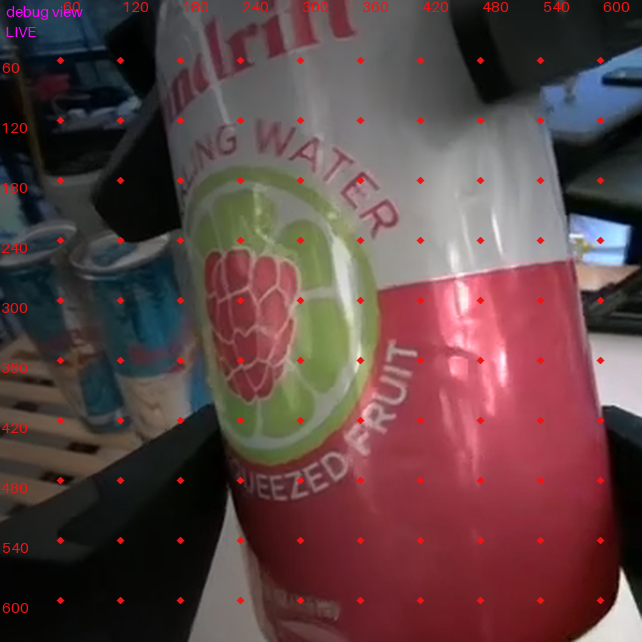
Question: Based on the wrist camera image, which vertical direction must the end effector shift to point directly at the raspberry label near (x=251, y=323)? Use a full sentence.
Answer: In the wrist camera frame, the gripper points at the raspberry label near (x=251, y=323) by going up.

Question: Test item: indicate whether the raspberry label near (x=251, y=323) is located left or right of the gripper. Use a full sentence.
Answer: The side of the gripper that the raspberry label near (x=251, y=323) is on is the left.

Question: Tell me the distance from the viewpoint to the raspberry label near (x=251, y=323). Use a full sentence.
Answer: Relative to the camera, the raspberry label near (x=251, y=323) sits at a depth of 7.9 cm.

